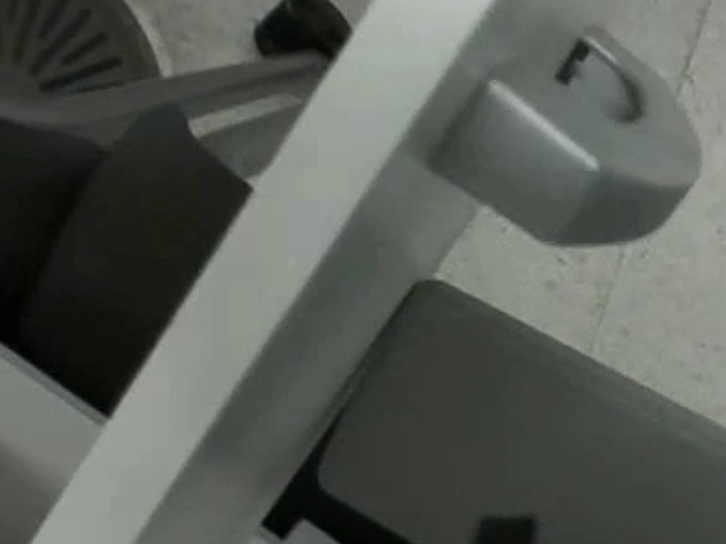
Operator: Depth check: is the spot at pixel (650, 25) in front of the door at (229, 368) from the camera's point of view?
A: No
B: Yes
Robot: A
Operator: What is the distance between the camera and the spot at pixel (331, 173)?
A: 0.09 m
B: 0.14 m
Robot: B
Operator: Camera distance of the spot at pixel (197, 184)?
A: 0.18 m
B: 0.52 m
C: 0.30 m
D: 0.11 m
Robot: B
Operator: Give the depth of the spot at pixel (296, 537) relative to the camera.
A: 0.44 m
B: 1.50 m
C: 2.79 m
D: 0.81 m
Robot: A
Operator: Could you tell me how far apart the spot at pixel (331, 173) and the door at (229, 368) really are? No need to be exact.
Robot: 0.02 m
Operator: Checking: how far is the spot at pixel (528, 246) from my camera right now?
A: 0.65 m
B: 0.93 m
Robot: B
